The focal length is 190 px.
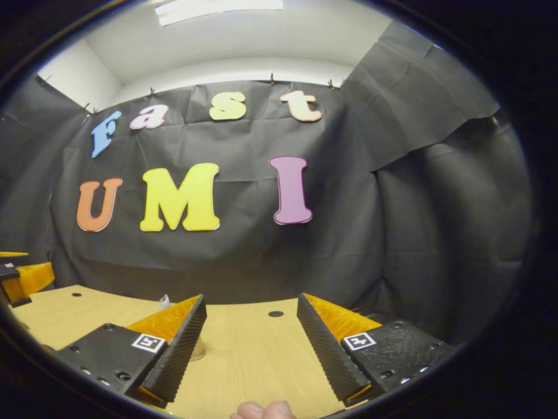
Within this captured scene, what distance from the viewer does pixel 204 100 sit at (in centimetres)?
83.7

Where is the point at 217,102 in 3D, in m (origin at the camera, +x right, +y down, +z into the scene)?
(-0.320, -0.694, 0.847)

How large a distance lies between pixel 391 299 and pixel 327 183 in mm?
672

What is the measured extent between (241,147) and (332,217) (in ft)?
1.734

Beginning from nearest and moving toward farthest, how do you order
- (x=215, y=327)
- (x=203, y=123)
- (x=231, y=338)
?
(x=231, y=338) < (x=215, y=327) < (x=203, y=123)

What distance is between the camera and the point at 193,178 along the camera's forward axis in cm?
70.7

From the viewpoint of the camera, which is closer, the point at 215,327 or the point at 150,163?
the point at 215,327

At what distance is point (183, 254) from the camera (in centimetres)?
61.9

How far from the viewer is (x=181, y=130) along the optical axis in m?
0.771

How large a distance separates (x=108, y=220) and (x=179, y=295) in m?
0.512

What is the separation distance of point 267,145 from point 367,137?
1.763 feet

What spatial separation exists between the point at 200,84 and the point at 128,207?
0.967 meters

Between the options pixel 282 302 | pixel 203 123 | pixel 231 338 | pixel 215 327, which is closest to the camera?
pixel 231 338

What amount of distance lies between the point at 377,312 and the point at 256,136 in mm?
1119

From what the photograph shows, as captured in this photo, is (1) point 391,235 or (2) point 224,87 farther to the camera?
(2) point 224,87

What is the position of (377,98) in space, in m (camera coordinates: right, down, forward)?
(0.560, -0.672, 0.721)

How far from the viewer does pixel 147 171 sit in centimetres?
67.8

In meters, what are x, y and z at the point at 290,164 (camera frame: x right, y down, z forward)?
(0.053, -0.213, 0.760)

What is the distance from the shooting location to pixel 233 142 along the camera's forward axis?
79.4cm

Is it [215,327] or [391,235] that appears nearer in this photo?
[215,327]

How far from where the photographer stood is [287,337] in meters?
0.391

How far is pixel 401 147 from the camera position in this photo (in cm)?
65.6

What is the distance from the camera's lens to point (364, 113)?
32.82 inches
